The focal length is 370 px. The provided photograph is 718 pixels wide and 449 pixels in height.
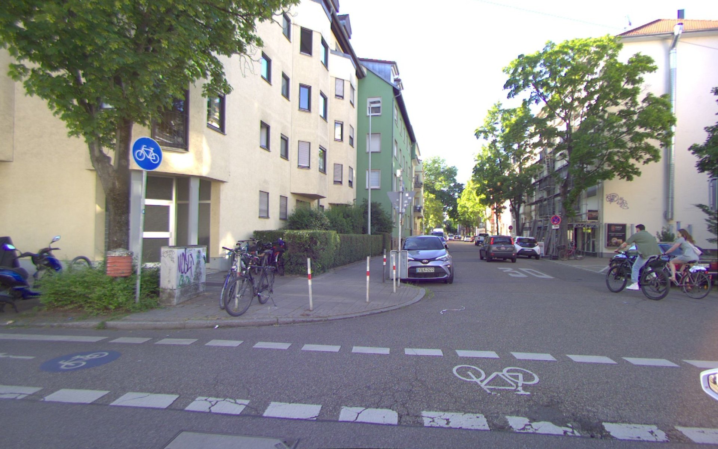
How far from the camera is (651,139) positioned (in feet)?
81.5

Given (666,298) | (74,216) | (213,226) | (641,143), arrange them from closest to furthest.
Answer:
(666,298) → (74,216) → (213,226) → (641,143)

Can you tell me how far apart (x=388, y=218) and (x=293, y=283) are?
57.3 feet

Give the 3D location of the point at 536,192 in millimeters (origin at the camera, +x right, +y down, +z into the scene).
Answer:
(20085, -3774, 42257)

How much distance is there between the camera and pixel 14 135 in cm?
1034

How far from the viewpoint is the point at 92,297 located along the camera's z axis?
638 cm

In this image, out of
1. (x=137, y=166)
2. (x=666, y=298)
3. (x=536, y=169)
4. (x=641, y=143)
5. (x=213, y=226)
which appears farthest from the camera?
(x=536, y=169)

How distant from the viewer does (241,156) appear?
13522 mm

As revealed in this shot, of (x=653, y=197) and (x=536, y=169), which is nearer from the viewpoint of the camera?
(x=653, y=197)

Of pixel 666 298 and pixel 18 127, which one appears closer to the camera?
pixel 666 298

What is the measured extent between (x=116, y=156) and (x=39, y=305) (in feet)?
11.1

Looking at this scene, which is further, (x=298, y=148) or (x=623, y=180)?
(x=623, y=180)

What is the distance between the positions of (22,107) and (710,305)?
18051mm

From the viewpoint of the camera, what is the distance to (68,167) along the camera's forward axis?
1019 cm

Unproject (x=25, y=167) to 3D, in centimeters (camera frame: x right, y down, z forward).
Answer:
(-941, -162, 1031)

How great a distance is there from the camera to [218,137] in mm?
11821

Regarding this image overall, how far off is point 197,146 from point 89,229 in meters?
3.61

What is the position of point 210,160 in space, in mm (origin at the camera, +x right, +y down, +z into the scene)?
(-4687, -1995, 11404)

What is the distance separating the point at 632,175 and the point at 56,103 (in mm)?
30211

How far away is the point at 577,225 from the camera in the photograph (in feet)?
98.0

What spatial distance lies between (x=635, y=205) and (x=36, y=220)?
31.3m

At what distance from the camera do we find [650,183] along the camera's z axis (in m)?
24.8

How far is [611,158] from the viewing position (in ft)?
71.6
